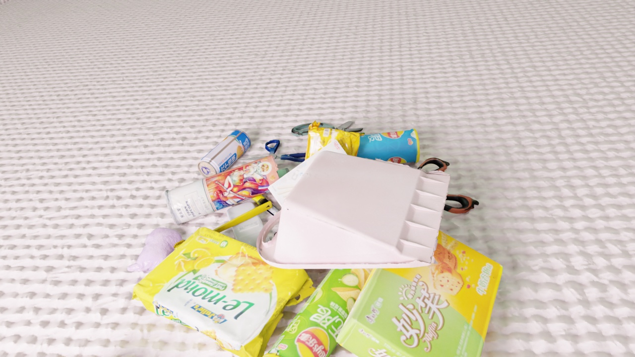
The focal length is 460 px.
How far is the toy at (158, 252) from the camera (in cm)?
80.0
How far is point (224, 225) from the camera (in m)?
0.810
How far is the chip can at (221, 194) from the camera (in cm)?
87.5
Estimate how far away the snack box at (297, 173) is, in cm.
84.5
